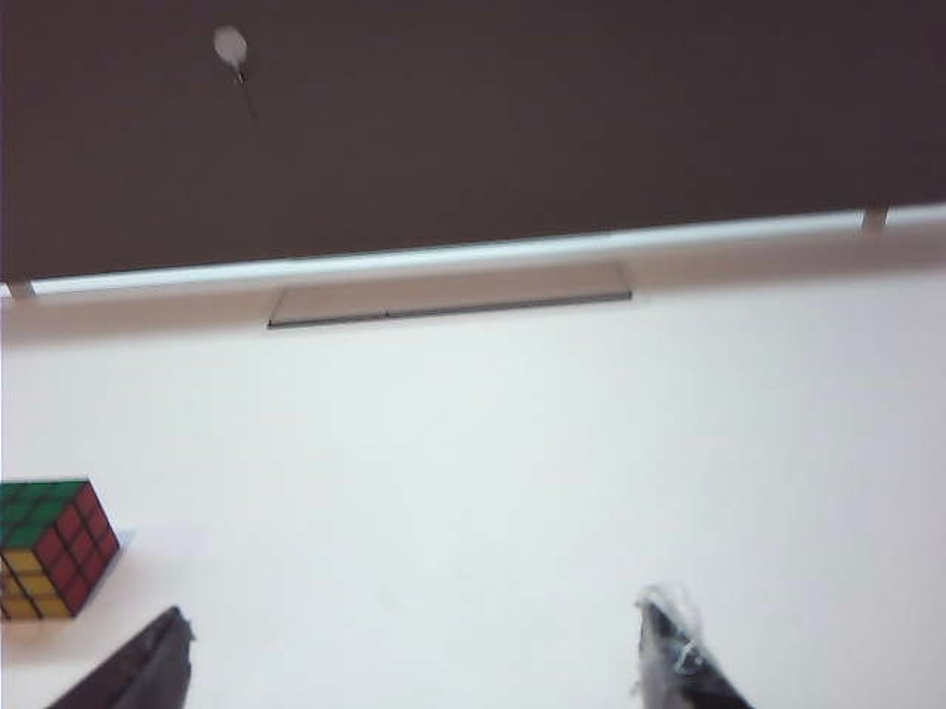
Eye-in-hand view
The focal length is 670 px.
what's the forward distance to the cube at 56,535 from the fingertips along the gripper's pointing direction
Measure in centimetres. No need to be exact. Just the number.
20

Is the gripper to the left of the cube at 56,535 in the image?
no

